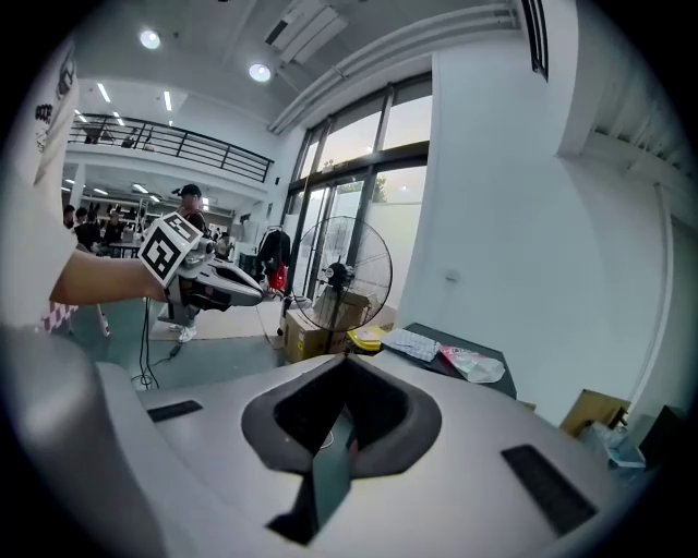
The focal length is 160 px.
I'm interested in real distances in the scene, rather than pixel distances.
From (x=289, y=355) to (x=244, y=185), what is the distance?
15.446 feet

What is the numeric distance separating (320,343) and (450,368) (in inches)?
47.31

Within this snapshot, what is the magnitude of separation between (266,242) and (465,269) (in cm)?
314.6

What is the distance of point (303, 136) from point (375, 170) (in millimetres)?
3177

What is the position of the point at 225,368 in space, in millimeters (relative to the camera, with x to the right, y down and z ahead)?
(-1113, 825, 1166)

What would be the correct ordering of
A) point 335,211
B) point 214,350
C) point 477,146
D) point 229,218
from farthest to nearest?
1. point 229,218
2. point 335,211
3. point 214,350
4. point 477,146

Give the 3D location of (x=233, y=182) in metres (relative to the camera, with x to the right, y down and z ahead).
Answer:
(-3.178, -2.622, 3.645)

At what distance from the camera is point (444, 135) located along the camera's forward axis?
1166 millimetres

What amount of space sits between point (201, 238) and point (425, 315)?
1449mm

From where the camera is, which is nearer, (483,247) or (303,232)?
(483,247)

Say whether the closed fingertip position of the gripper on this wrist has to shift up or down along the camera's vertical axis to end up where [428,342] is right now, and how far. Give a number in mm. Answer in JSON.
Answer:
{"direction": "down", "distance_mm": 253}

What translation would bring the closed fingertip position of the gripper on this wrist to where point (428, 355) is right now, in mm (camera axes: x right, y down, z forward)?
(323, 262, 483)

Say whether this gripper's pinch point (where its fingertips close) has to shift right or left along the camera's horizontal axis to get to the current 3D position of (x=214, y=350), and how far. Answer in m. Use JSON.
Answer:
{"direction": "left", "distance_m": 1.366}

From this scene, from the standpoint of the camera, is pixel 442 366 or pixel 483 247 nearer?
pixel 442 366

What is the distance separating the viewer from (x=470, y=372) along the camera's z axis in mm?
455

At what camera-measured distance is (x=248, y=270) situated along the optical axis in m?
3.851

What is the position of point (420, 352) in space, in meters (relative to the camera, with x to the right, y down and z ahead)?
(0.291, 0.308, 0.610)

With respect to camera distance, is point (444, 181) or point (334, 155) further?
point (334, 155)

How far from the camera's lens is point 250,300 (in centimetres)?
22.8

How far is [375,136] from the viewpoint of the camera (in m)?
2.071

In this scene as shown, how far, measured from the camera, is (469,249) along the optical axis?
1.092 m

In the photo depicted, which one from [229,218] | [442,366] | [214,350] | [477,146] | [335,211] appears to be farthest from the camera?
[229,218]

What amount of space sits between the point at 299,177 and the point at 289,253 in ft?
6.579

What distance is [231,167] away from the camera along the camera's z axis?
3.459m

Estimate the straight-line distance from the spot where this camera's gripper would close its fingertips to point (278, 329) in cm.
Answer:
215.2

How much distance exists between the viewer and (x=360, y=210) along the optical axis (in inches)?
87.50

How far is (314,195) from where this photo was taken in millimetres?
3087
